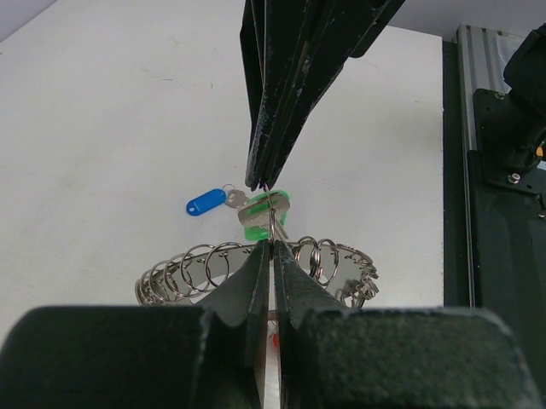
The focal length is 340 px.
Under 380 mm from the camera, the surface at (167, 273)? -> Yes
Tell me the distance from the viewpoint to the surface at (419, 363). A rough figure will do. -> 30 mm
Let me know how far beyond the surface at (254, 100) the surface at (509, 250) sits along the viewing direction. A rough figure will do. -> 249 mm
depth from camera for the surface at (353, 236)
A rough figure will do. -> 376 mm
